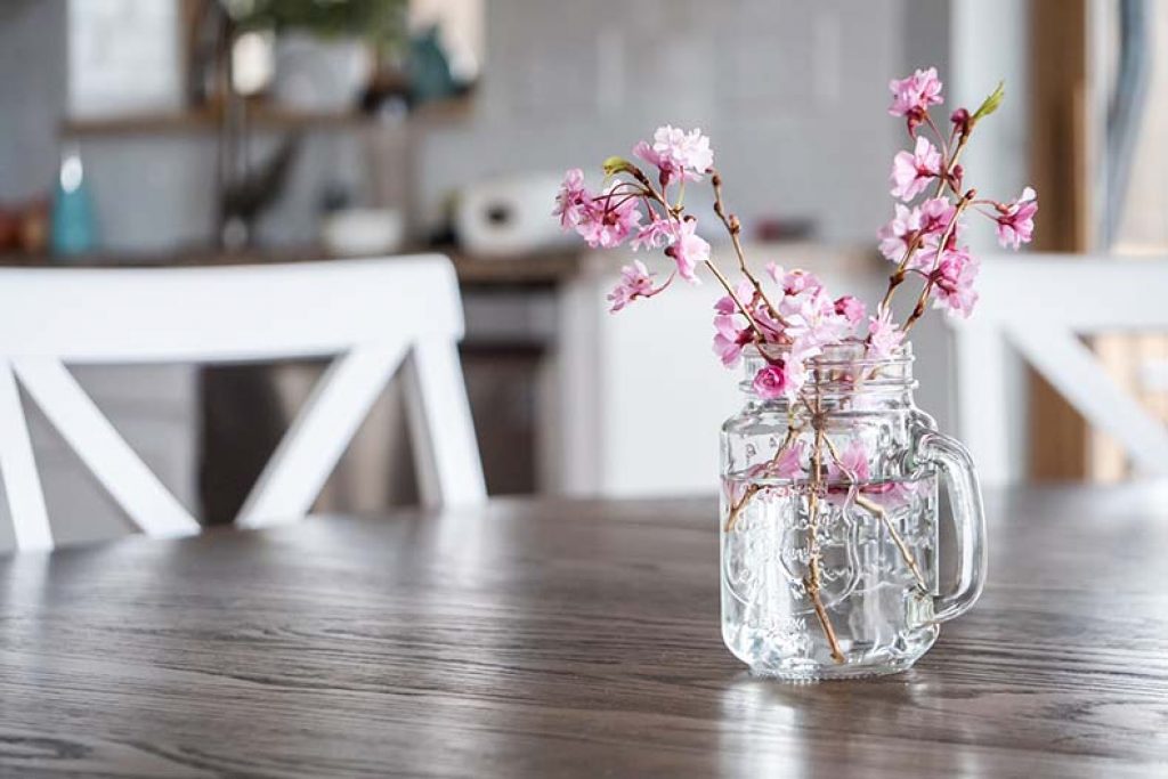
additional distance the teal bottle located at (73, 209) beyond the jar handle located at (962, 518): 101.6 inches
range to the brown twig located at (814, 545): 42.2 inches
the wooden shelf located at (253, 119) camera depth: 146.7 inches
the glass mason jar z distance from camera: 42.4 inches
depth reading for the spot at (900, 242): 41.9 inches
camera-to-spot at (740, 567) distance: 43.0 inches
the spot at (573, 327) distance from lens: 116.7 inches
the spot at (402, 457) z distance from camera: 122.0 inches
